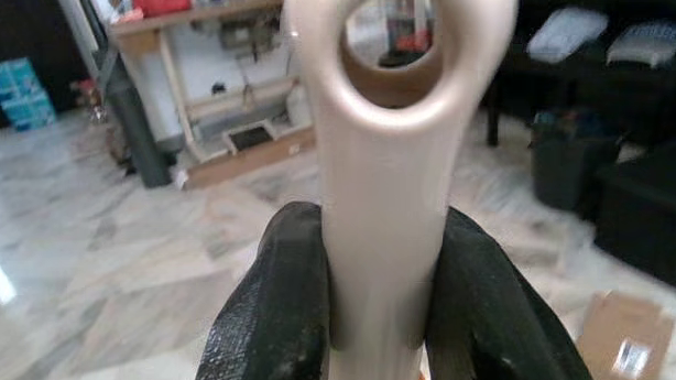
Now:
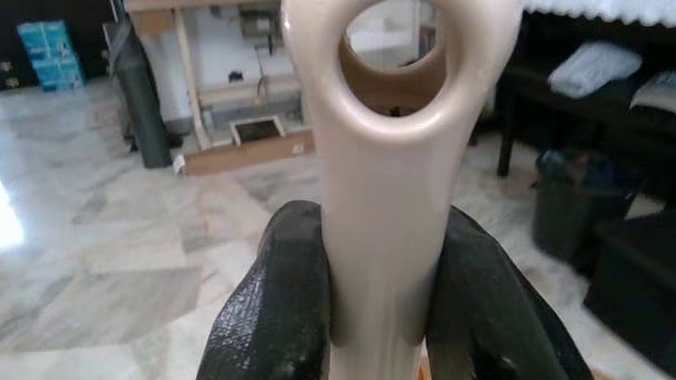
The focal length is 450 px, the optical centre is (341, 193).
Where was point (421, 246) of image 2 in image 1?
on the gripper
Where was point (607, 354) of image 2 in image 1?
[624, 281]
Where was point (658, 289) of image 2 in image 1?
[663, 215]
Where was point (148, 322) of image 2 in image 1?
[195, 326]
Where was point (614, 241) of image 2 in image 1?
[617, 181]
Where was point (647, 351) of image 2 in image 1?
[660, 274]
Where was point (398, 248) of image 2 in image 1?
moved
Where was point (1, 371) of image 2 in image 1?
out of view
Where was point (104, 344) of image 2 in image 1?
[158, 353]
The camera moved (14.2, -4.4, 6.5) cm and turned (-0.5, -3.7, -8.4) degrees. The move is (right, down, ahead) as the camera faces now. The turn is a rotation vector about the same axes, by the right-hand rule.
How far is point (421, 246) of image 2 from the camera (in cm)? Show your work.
Match in image 1: it moves with the camera, so can't triangulate
Depth by eye ~ 7.1 cm
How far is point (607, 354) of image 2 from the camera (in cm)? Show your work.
Match in image 1: (624, 281)
Lens distortion: small
Corrected for the turn = (624, 281) rotated by (0.5, 3.7, 8.4) degrees = (649, 325)
Shift in x = 649 - 607 = 42 px
Pixels from centre = 649 - 341 = 308 px
Depth = (focal length * move right - pixels from centre * move ahead) / shift = (450 * 14.2 - 308 * 6.5) / 42 = (6390 - 2002) / 42 = 4388 / 42 = 104.5 cm
